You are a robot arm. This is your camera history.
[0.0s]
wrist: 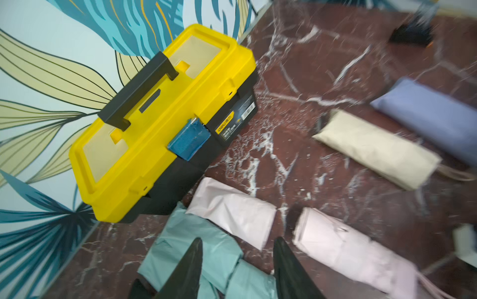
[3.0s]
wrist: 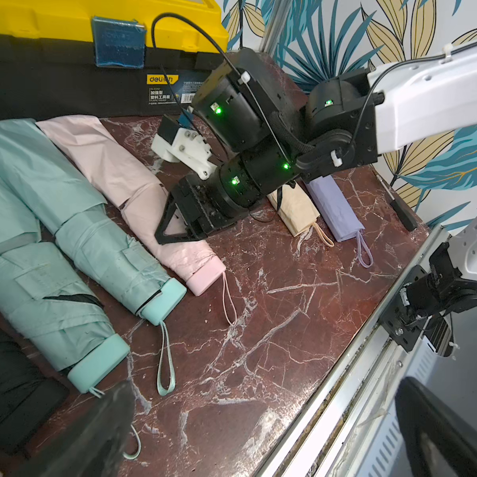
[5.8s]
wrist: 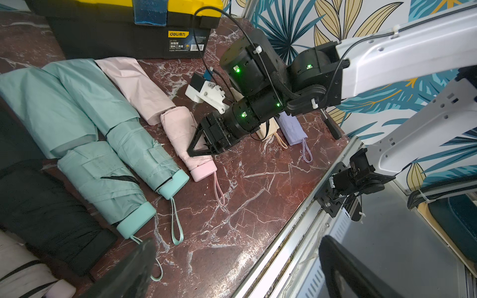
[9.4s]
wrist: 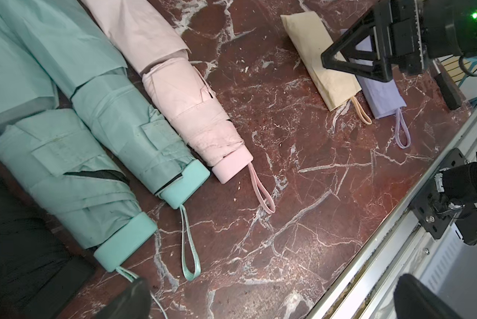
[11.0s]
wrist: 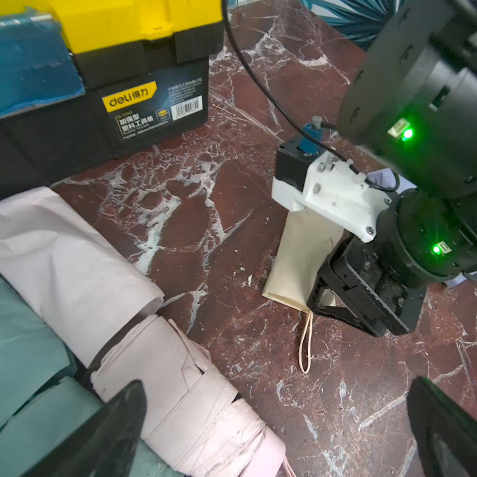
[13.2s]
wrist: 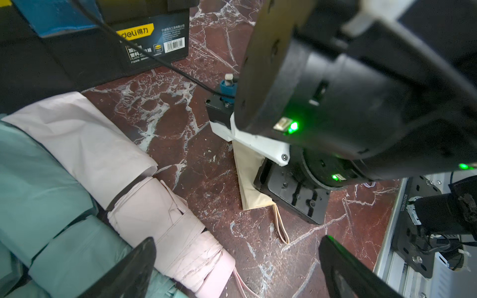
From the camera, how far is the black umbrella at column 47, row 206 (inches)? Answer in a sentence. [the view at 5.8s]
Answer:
In camera coordinates, the black umbrella at column 47, row 206 has a depth of 8.7 in.
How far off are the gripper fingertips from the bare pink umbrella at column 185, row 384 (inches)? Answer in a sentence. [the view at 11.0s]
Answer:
Measured at the fingertips, my distance to the bare pink umbrella at column 185, row 384 is 5.6 in.
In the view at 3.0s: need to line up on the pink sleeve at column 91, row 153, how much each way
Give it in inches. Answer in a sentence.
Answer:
For a straight-on approach to the pink sleeve at column 91, row 153, shift the end effector 9.9 in to the left and 0.6 in up.
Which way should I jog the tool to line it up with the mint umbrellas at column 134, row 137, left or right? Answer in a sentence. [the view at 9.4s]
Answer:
The mint umbrellas at column 134, row 137 lies to the gripper's left.
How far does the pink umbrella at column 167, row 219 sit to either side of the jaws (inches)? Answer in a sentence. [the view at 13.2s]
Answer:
The horizontal offset in the image from the tool tip to the pink umbrella at column 167, row 219 is 3.3 in to the left.
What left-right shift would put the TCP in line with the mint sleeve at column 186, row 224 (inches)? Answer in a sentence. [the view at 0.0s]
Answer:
The left/right gap between the gripper fingers and the mint sleeve at column 186, row 224 measures 4.2 in to the left.
